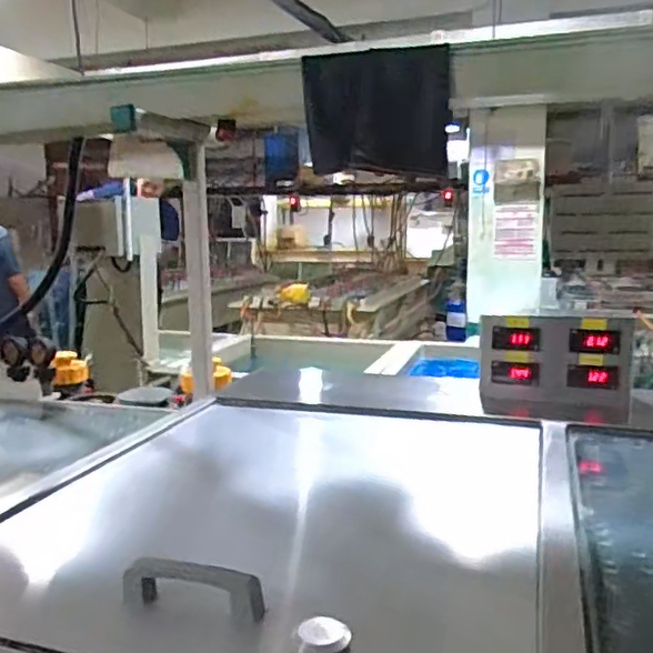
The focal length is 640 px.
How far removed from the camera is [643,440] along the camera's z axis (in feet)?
3.618

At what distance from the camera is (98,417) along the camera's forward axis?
4.984 ft

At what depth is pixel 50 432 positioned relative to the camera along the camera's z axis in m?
1.619

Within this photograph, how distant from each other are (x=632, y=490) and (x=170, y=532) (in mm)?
772

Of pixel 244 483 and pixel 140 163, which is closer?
pixel 244 483

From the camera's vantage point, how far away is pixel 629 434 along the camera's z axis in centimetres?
113.9

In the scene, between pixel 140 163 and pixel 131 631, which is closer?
pixel 131 631

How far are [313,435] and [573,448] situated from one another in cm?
49.4

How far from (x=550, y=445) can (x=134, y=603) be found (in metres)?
0.715

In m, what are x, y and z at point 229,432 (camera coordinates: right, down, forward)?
(-0.185, 0.202, 1.219)

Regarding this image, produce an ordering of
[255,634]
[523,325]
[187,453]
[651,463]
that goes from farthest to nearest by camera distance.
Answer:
[523,325], [187,453], [651,463], [255,634]

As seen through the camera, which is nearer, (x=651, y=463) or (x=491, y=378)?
(x=651, y=463)

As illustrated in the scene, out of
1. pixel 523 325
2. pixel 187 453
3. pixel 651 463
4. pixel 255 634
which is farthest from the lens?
pixel 523 325

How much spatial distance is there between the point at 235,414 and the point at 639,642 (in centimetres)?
75.7

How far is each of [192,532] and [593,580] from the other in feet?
2.347

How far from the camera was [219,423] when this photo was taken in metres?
1.229

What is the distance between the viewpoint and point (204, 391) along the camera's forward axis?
61.43 inches

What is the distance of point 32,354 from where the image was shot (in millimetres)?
1703

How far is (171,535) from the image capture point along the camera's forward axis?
1.159 metres

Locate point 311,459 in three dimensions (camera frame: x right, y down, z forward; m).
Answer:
(-0.030, 0.265, 1.280)

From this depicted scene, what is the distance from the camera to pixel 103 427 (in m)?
1.522

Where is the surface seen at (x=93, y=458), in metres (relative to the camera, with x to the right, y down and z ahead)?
(-0.409, 0.231, 1.127)

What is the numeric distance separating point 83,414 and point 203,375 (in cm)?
29.4
